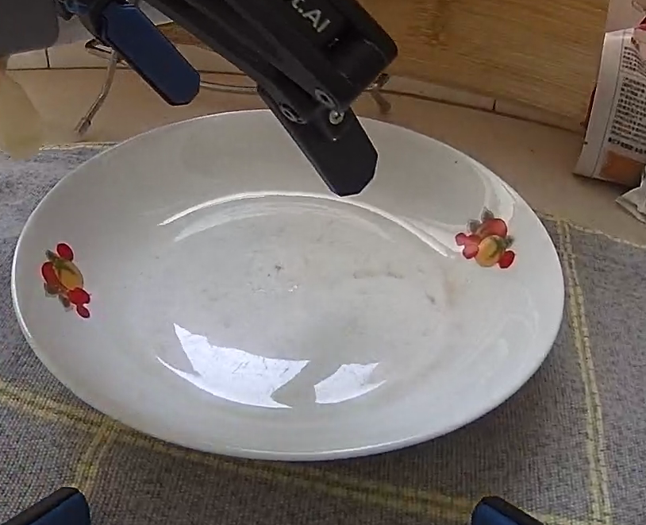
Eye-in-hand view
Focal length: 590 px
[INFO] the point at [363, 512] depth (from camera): 14.8 centimetres
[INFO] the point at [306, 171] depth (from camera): 25.6 centimetres
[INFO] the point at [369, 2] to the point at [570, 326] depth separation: 4.2 centimetres
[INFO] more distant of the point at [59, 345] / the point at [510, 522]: The point at [59, 345]
